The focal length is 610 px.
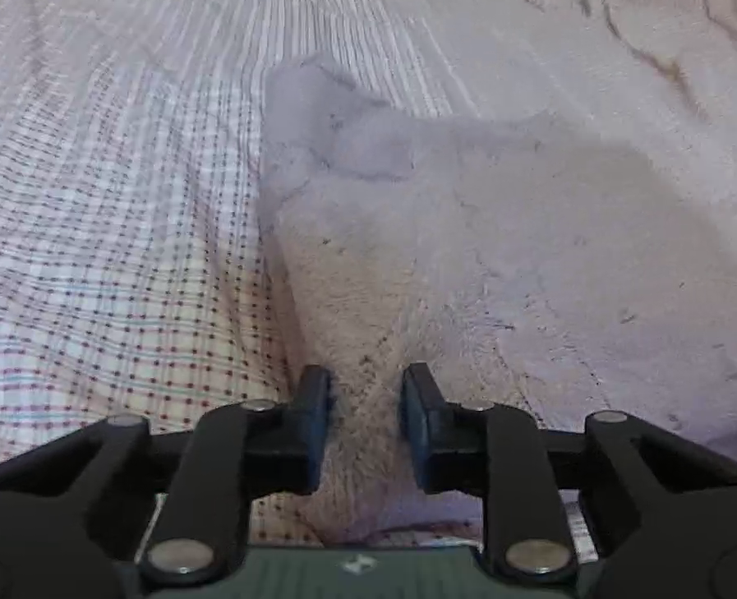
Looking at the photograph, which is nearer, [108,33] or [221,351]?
[221,351]

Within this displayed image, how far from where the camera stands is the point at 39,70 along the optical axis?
329 mm

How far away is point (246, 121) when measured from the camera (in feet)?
1.098

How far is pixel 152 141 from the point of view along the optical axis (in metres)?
0.298

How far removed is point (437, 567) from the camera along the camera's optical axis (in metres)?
0.065

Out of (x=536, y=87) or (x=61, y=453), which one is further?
(x=536, y=87)

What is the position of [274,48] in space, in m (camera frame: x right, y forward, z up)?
(-0.069, 0.428, 0.185)

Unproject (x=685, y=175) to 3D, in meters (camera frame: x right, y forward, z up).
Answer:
(0.269, 0.466, 0.099)

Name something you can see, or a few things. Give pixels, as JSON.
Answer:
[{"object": "folded lilac knit sweater", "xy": [556, 251]}]

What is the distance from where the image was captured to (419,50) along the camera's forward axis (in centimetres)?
50.0

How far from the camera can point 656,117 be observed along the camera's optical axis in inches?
21.54

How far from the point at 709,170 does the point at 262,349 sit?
0.455 m

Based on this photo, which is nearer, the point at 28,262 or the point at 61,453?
the point at 61,453

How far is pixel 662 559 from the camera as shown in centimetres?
6.0

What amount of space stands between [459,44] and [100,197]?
401mm

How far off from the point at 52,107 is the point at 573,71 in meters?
0.491

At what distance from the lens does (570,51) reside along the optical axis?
2.084 ft

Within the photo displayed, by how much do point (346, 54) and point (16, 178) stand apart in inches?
11.14
